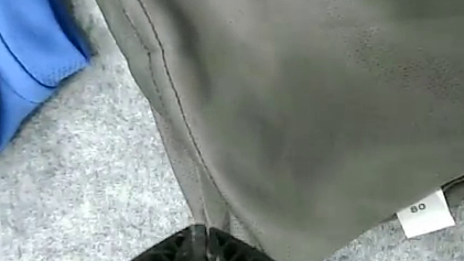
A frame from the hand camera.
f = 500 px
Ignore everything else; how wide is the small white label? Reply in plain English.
Roughly 1.7 cm.

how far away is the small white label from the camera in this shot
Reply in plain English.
Its depth is about 17.1 cm.

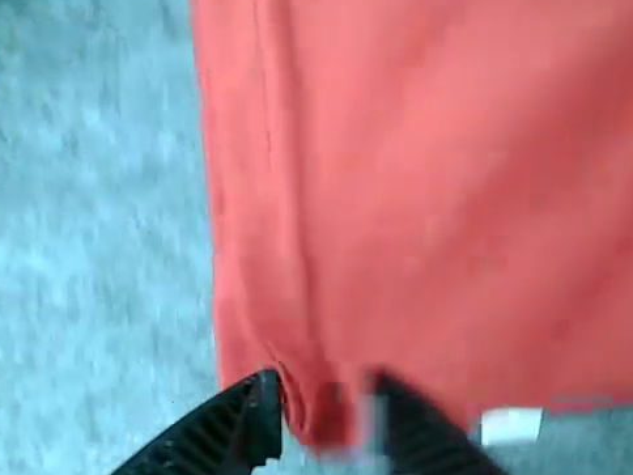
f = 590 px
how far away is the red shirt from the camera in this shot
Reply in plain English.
Its depth is about 15.2 cm.

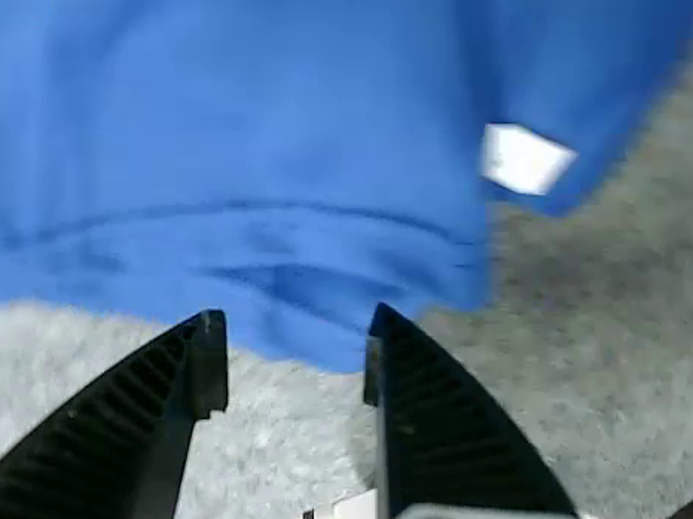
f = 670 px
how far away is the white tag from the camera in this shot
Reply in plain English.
Its depth is about 19.7 cm.

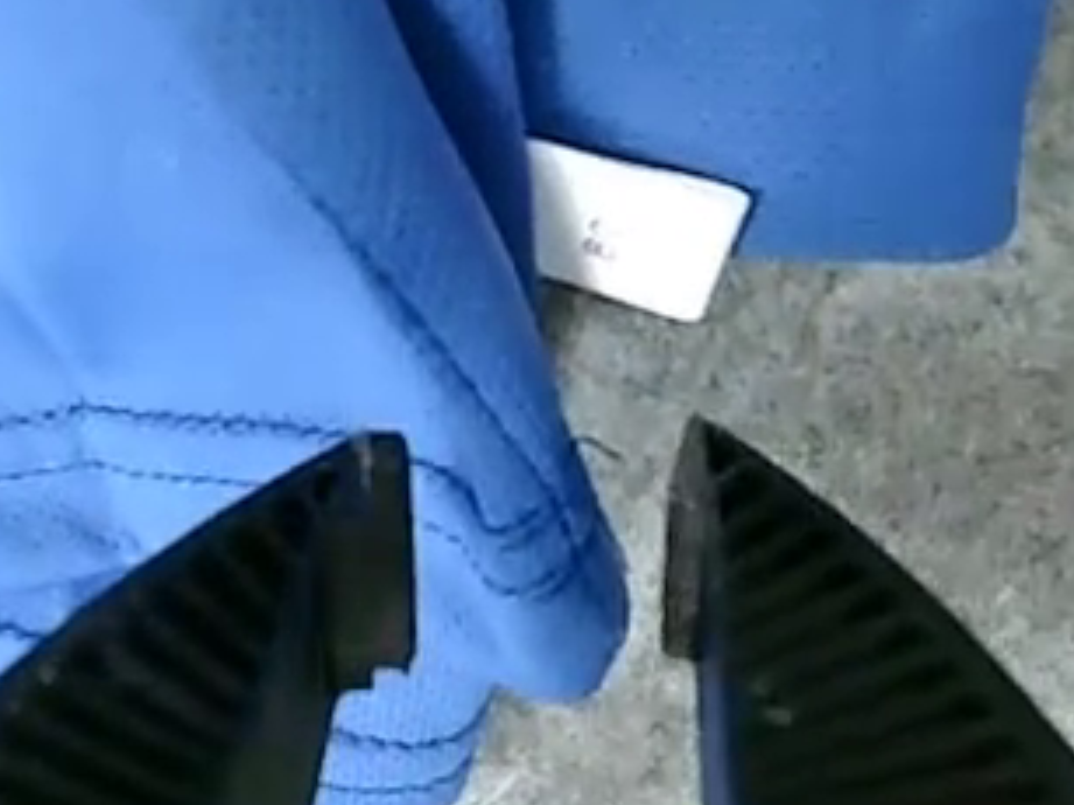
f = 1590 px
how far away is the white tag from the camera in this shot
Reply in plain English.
Its depth is about 13.8 cm.

